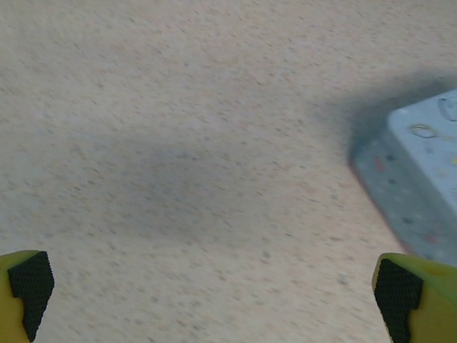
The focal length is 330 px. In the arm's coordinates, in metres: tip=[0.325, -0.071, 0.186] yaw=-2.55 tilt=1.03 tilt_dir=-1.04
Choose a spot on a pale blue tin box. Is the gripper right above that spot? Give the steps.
Pale blue tin box: pixel (415, 169)
Going straight down, the gripper lands at: (189, 318)
Error right in the image ≈ 0.160 m
Error up in the image ≈ 0.095 m
Image right, in the arm's axes = (cos(yaw), sin(yaw)) = (cos(-2.55), sin(-2.55)) = (-0.830, -0.558)
Image up, in the arm's axes = (-sin(yaw), cos(yaw)) = (0.558, -0.830)
Move = error right × image right + error up × image up = 0.160 × (-0.830, -0.558) + 0.095 × (0.558, -0.830) = (-0.080, -0.168) m
Target = tip + move = (0.325, -0.071) + (-0.080, -0.168) = (0.245, -0.239) m
Length of the move = √((-0.080)² + (-0.168)²) = 0.186 m
Lined up (within 0.02 m)? 0.186 ≥ 0.02, so no
